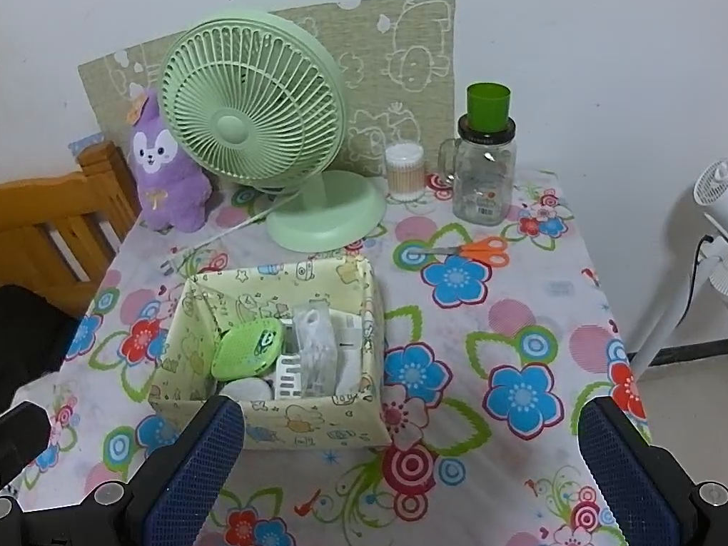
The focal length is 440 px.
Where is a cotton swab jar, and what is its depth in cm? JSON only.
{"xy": [405, 171], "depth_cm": 60.7}
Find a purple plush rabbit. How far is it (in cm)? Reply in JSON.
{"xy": [164, 173], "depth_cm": 56.4}
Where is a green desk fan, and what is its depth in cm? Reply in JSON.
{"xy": [253, 116], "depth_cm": 38.7}
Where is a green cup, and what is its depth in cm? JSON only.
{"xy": [488, 108], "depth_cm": 47.6}
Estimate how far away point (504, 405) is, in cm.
41.2
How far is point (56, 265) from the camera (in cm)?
77.2
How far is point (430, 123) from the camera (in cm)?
64.1
